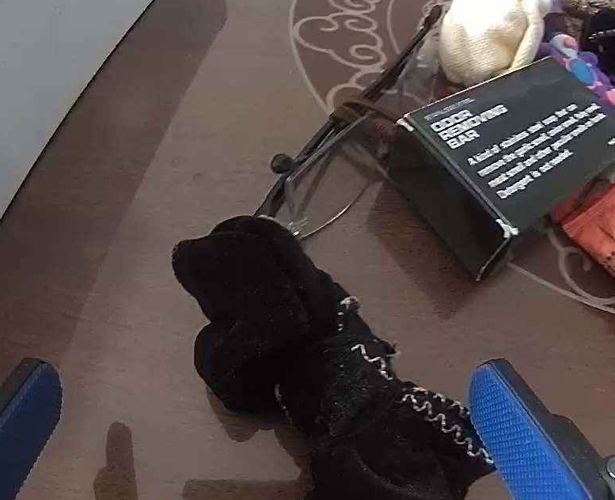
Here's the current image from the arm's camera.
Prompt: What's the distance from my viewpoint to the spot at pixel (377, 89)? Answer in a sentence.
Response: Along the camera's viewing axis, the spot at pixel (377, 89) is 21.4 cm out.

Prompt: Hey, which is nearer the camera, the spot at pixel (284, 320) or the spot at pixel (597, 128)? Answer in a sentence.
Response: Of the two, the spot at pixel (284, 320) and the spot at pixel (597, 128), the one nearest the camera is the spot at pixel (284, 320).

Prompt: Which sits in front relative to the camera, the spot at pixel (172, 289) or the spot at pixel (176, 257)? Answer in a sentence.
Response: Out of the spot at pixel (172, 289) and the spot at pixel (176, 257), closest to the camera is the spot at pixel (176, 257).

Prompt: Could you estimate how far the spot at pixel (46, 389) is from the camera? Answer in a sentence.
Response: The spot at pixel (46, 389) appears at a camera distance of 9.8 cm.

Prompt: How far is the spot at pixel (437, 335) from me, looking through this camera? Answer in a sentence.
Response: The estimated depth of the spot at pixel (437, 335) from the camera is 16.0 cm.

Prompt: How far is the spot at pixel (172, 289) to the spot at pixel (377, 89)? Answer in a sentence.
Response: A string stretched from the spot at pixel (172, 289) to the spot at pixel (377, 89) would measure 12.9 cm.

